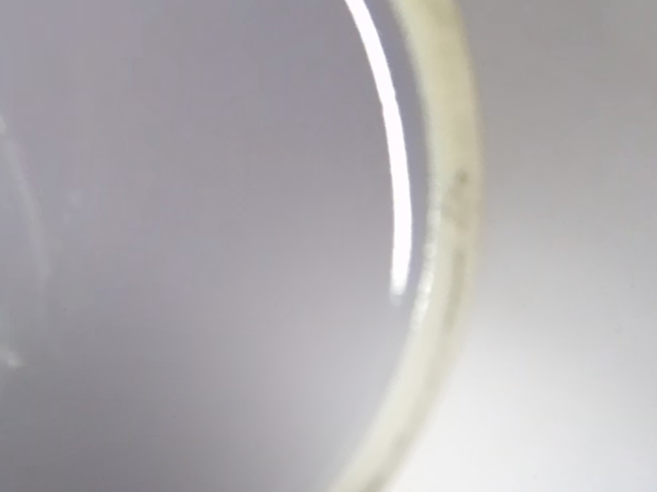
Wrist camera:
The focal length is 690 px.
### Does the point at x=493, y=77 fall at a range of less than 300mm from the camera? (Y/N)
Y.

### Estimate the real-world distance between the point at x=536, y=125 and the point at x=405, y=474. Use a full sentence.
As the crow flies, the point at x=536, y=125 to the point at x=405, y=474 is 75mm.

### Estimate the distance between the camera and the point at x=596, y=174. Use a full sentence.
The distance from the camera to the point at x=596, y=174 is 148mm.

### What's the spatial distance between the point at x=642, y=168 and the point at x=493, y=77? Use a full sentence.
Taking depth into account, the point at x=642, y=168 and the point at x=493, y=77 are 35mm apart.

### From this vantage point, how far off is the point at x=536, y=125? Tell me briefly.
The point at x=536, y=125 sits 143mm from the camera.

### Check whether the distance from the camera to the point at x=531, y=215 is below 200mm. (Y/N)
Y.

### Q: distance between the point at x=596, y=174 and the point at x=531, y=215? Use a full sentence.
Taking depth into account, the point at x=596, y=174 and the point at x=531, y=215 are 15mm apart.

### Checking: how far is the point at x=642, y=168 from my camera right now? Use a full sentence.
The estimated depth of the point at x=642, y=168 from the camera is 150mm.

